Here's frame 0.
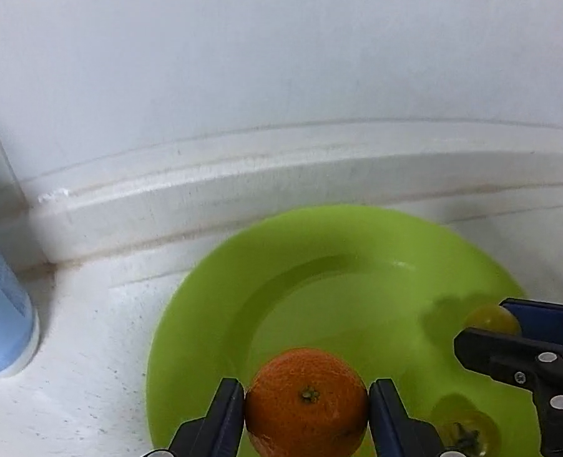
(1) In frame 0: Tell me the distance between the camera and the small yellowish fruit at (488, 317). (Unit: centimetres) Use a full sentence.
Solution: The small yellowish fruit at (488, 317) is at a depth of 15.0 centimetres.
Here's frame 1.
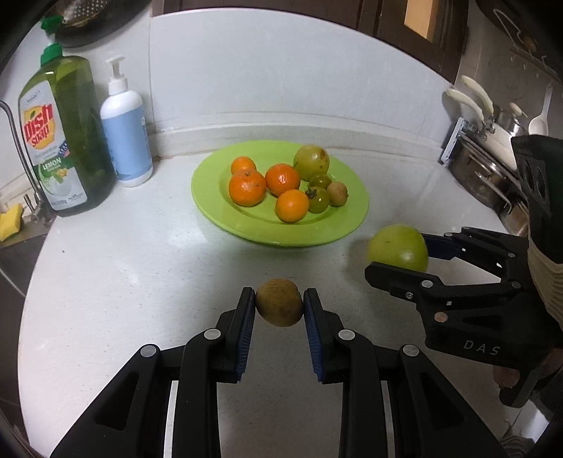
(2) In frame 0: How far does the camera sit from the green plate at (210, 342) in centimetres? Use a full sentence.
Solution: The distance from the camera to the green plate at (210, 342) is 17.9 centimetres.
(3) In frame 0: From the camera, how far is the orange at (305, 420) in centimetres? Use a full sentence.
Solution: The estimated depth of the orange at (305, 420) from the camera is 9.7 centimetres.
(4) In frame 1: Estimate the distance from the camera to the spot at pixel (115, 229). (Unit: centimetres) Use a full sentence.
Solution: The spot at pixel (115, 229) lies at roughly 19.8 centimetres from the camera.
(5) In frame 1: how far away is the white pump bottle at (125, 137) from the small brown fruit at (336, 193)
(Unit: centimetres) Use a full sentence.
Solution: Going straight from the small brown fruit at (336, 193) to the white pump bottle at (125, 137) covers 26.7 centimetres.
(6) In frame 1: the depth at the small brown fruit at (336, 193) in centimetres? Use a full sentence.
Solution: The estimated depth of the small brown fruit at (336, 193) from the camera is 23.2 centimetres.
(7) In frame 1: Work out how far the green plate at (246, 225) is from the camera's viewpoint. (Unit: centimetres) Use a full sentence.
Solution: The green plate at (246, 225) appears at a camera distance of 20.3 centimetres.
